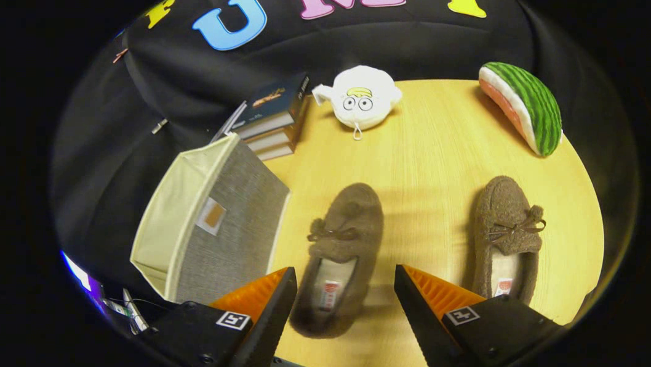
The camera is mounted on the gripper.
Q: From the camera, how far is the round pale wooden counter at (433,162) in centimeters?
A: 31.0 cm, roughly.
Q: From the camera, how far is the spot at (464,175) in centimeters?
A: 27.1 cm, roughly.
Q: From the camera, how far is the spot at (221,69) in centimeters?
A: 66.7 cm, roughly.
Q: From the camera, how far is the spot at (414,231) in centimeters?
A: 25.3 cm, roughly.
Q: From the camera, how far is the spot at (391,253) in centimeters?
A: 24.6 cm, roughly.
